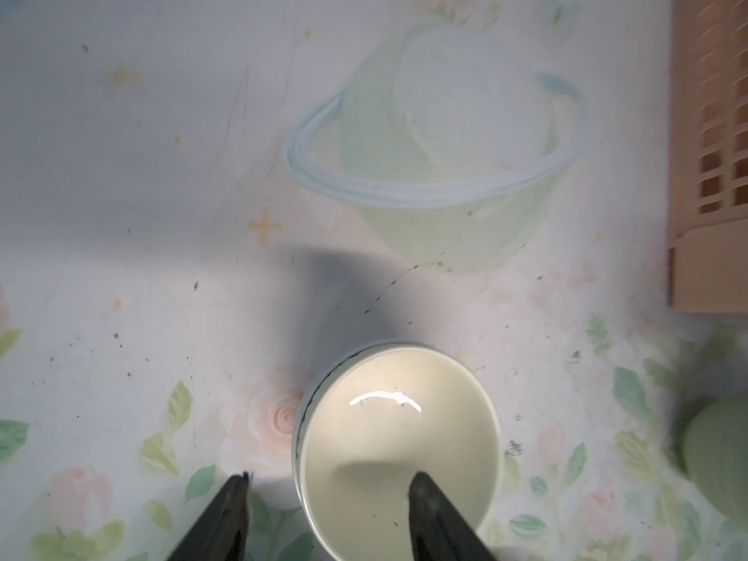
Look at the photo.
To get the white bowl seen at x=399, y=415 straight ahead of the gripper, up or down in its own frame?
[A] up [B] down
B
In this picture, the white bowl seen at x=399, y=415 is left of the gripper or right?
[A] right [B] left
A
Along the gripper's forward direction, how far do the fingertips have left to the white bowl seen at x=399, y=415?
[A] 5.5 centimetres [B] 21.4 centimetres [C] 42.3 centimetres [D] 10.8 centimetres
D
